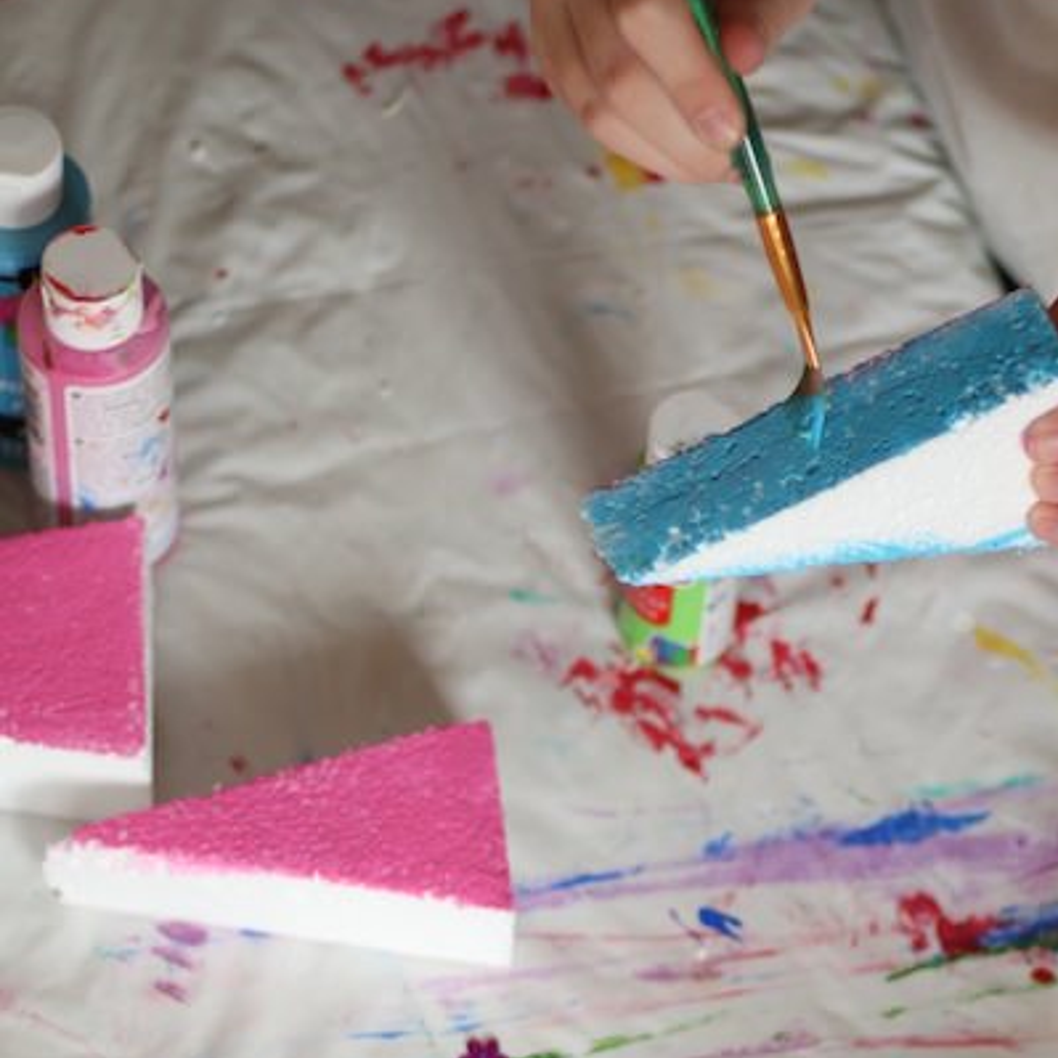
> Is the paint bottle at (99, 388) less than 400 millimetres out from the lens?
no
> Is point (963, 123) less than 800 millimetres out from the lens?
no
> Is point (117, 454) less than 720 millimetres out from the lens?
no
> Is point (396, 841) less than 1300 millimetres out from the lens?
yes
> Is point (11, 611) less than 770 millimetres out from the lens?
no
